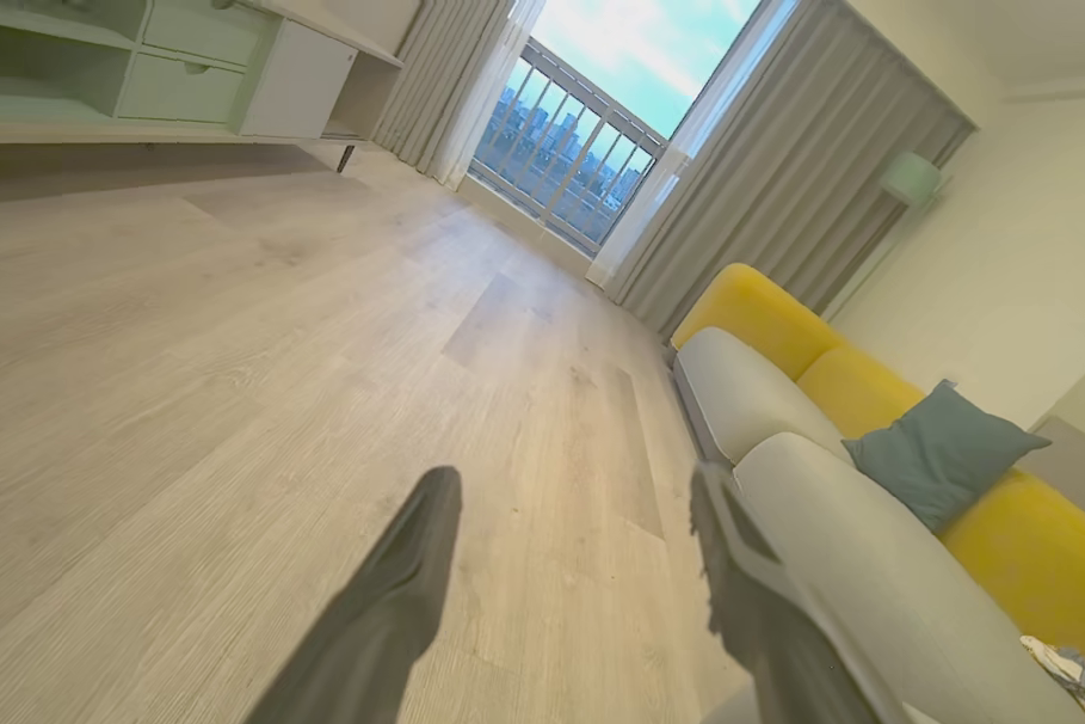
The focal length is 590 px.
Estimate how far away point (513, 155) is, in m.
3.588
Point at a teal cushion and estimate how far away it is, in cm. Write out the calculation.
Pixel: (938, 449)
Opposite edges: (913, 407), (986, 494)
Apparent size = √((986 - 913)² + (494 - 407)²) = 114 px
Physical size ≈ 37.7 cm
Distance = focal length · physical size / apparent size = 590 · 37.7 / 114 = 195.1 cm
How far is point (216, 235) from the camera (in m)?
1.359
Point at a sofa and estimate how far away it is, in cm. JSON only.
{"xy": [1040, 572], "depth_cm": 146.1}
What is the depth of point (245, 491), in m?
0.828
